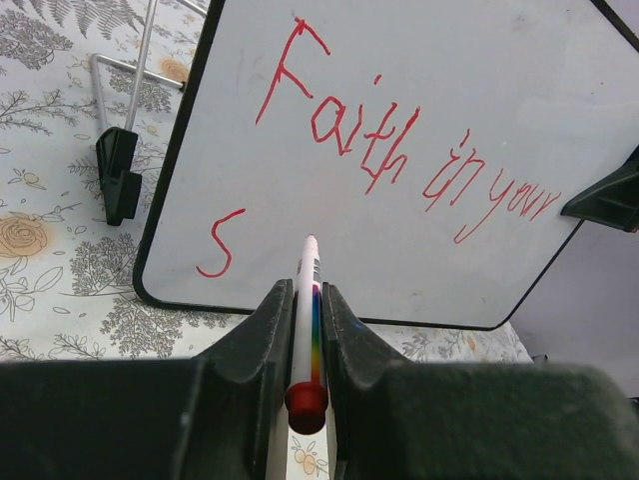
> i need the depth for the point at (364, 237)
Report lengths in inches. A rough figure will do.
12
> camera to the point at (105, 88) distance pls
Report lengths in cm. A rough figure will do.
33
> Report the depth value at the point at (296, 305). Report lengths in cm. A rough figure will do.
13
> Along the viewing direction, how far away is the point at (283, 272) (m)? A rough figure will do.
0.29
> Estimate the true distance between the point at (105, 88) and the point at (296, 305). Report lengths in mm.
300
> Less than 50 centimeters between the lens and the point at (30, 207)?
yes
